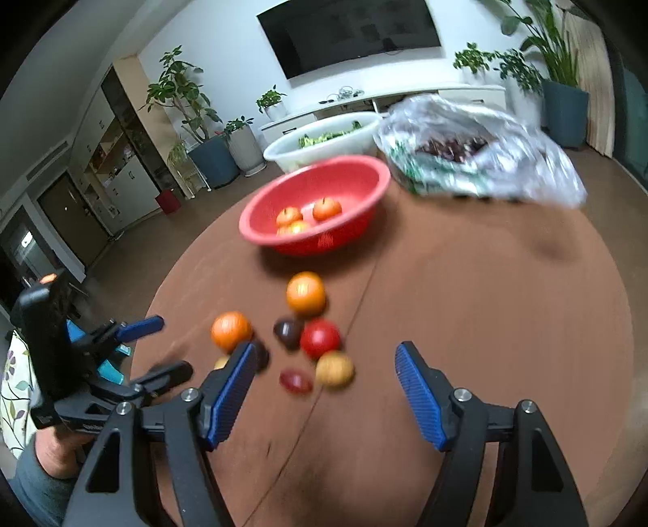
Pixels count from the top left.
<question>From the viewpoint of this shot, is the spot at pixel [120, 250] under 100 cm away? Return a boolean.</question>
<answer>False</answer>
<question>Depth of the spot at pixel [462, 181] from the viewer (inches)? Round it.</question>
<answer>Roughly 9 in</answer>
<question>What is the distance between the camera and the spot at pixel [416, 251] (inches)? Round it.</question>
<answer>Roughly 10 in</answer>
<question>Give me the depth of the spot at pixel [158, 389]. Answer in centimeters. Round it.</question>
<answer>Roughly 14 cm</answer>
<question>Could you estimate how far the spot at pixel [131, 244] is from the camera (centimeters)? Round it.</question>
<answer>Roughly 264 cm</answer>
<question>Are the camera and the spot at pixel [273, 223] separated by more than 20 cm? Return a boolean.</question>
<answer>True</answer>
